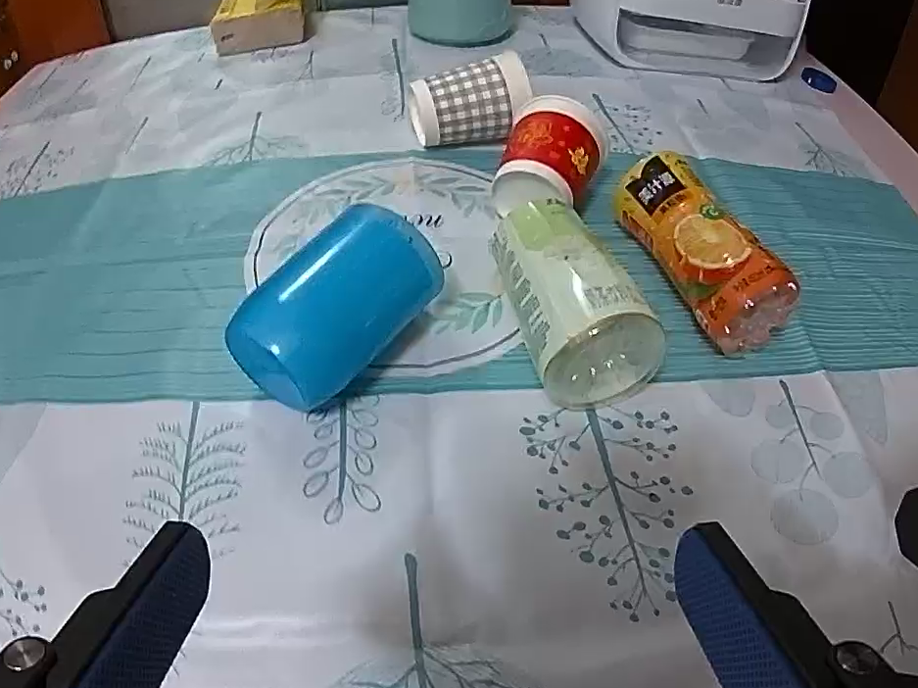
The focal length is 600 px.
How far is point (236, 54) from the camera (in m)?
0.588
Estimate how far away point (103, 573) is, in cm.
24.5
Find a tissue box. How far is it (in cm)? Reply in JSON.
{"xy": [260, 14], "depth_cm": 55.9}
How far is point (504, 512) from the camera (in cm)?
27.3
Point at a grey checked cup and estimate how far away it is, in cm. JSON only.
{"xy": [470, 100], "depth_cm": 41.6}
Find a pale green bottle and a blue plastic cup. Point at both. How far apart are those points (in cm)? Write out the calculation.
Pale green bottle: pixel (573, 313), depth ≈ 26.8 cm
Blue plastic cup: pixel (333, 303), depth ≈ 28.3 cm
Difference across the image ≈ 11.1 cm
Depth difference = 28.3 - 26.8 = 1.5 cm
Straight-line distance = sqrt(difference across the image^2 + depth difference^2) = sqrt(11.1^2 + 1.5^2) = 11.2 cm
